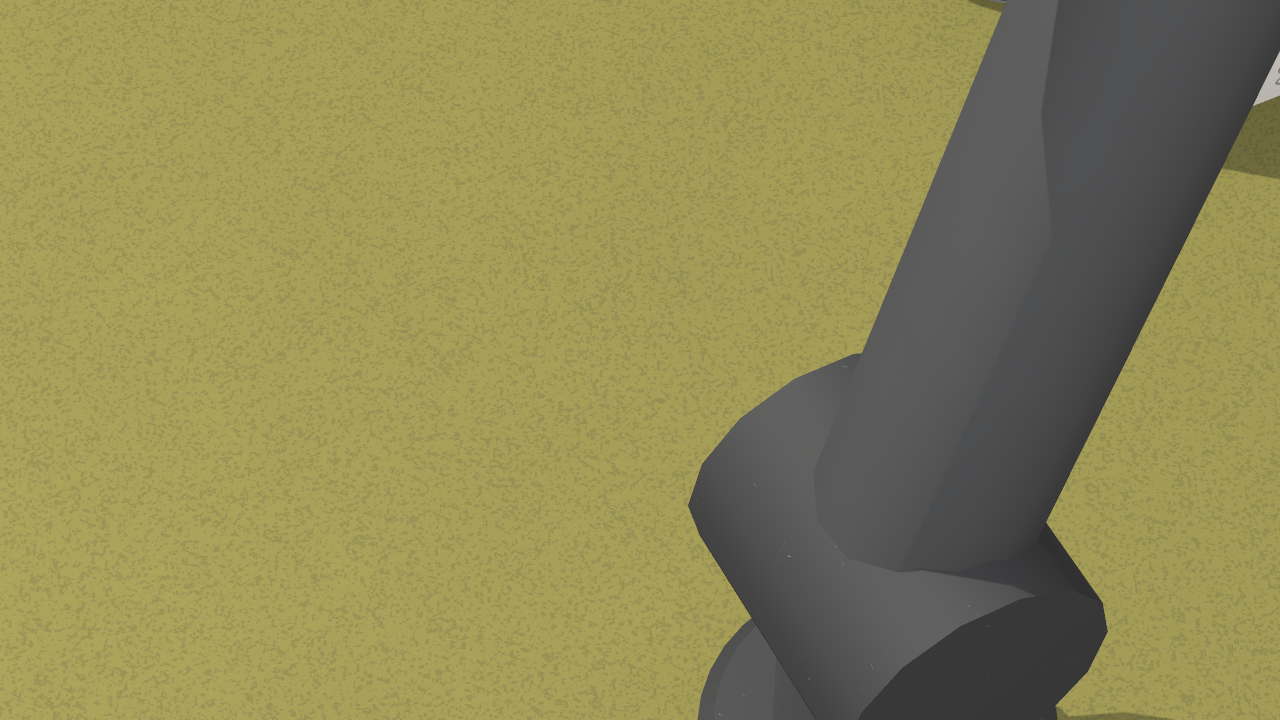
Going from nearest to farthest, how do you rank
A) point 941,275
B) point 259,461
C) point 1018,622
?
1. point 941,275
2. point 1018,622
3. point 259,461

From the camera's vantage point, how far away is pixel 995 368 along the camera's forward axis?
2.139ft

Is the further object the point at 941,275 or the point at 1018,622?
the point at 1018,622

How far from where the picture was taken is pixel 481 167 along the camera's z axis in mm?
934

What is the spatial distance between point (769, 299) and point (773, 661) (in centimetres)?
13.9

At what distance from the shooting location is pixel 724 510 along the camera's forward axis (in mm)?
729

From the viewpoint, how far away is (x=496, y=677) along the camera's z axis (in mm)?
837

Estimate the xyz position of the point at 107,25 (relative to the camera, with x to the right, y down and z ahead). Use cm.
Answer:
(-15.4, -9.7, 96.5)

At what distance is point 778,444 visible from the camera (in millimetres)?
720

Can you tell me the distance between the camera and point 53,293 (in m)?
0.908

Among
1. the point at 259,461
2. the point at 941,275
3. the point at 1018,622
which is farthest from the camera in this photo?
the point at 259,461

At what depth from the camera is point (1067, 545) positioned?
85.9cm

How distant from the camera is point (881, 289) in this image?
0.908 m

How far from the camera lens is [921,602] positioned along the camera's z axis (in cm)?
69.3

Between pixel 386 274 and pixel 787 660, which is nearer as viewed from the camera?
pixel 787 660

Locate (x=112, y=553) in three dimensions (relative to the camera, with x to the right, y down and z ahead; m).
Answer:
(-0.136, 0.050, 0.859)

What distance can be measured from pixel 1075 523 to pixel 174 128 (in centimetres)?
27.8

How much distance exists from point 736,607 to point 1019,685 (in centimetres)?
13.8

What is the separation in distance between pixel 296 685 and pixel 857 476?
202mm

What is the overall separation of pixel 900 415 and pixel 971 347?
2.8 centimetres

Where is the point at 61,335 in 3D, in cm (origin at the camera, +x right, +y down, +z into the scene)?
(-15.6, -0.7, 90.0)

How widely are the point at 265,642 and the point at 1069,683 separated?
0.714 ft

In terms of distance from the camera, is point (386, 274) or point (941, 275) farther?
point (386, 274)
